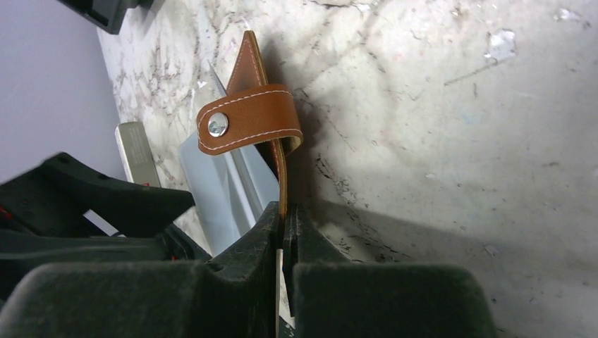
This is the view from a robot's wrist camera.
1. From the camera, how far is the spot at (448, 120)?
93 mm.
2. Need depth of the spot at (515, 48) from the camera.
75 mm.
3. Is it more than 40 mm from the camera to the spot at (406, 69)? Yes or no?
Yes.
4. Find which of the spot at (578, 89) and the spot at (209, 282) lies farther from the camera.
The spot at (578, 89).
